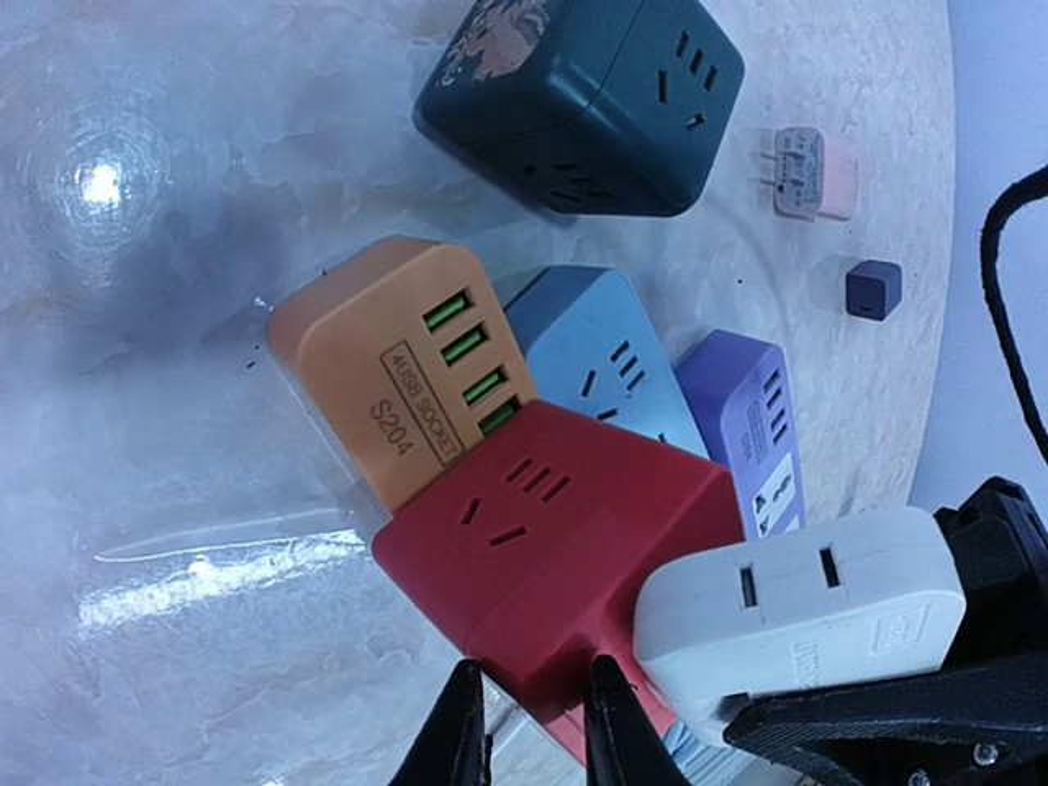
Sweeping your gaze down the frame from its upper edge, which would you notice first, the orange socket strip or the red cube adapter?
the orange socket strip

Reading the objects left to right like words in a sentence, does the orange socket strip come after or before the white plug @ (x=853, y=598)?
before

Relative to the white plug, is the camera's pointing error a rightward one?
no

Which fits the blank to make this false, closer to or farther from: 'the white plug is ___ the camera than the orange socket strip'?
farther from

